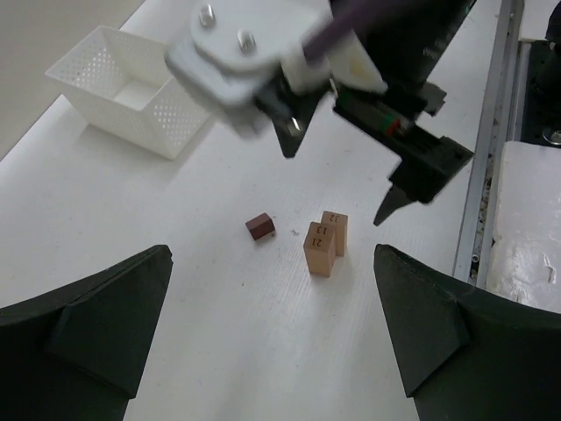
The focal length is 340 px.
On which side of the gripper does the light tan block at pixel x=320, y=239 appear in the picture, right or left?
right
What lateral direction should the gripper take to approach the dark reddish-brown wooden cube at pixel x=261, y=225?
left
